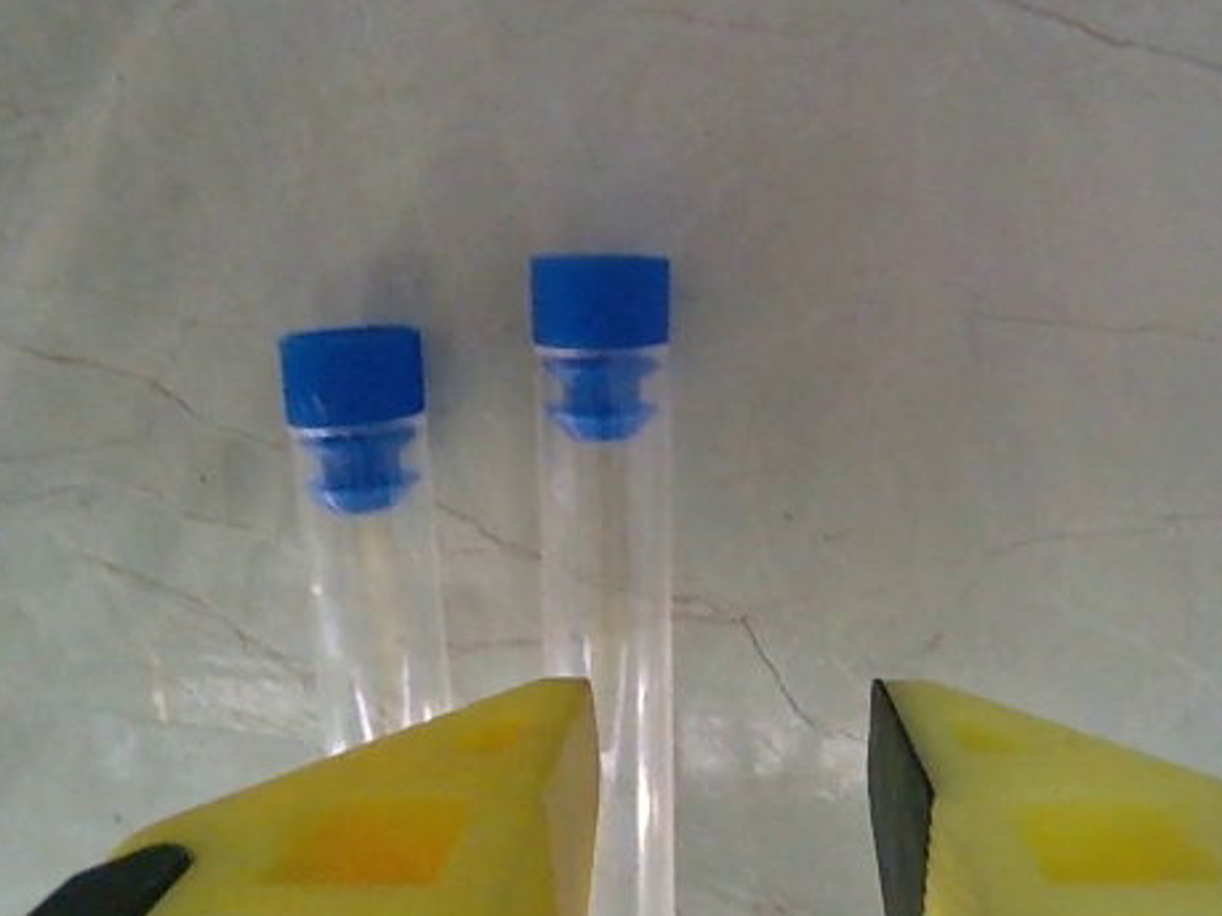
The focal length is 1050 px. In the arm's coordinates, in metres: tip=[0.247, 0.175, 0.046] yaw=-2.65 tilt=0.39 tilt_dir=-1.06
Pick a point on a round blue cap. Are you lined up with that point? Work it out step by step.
Round blue cap: at (597, 302)
Going straight down, the gripper lands at: (734, 604)
Error right in the image: about -0.015 m
Error up in the image: about 0.038 m
Image right, in the arm's axes = (cos(yaw), sin(yaw)) = (cos(-2.65), sin(-2.65)) = (-0.882, -0.472)
Image up, in the arm's axes = (-sin(yaw), cos(yaw)) = (0.472, -0.882)
Move = error right * image right + error up * image up = -0.015 * (-0.882, -0.472) + 0.038 * (0.472, -0.882) = (0.031, -0.026) m
Goal = tip + move = (0.247, 0.175) + (0.031, -0.026) = (0.278, 0.149) m
Length of the move = sqrt(0.031^2 + (-0.026)^2) = 0.040 m
Lined up (within 0.02 m)? 0.040 >= 0.02, so no
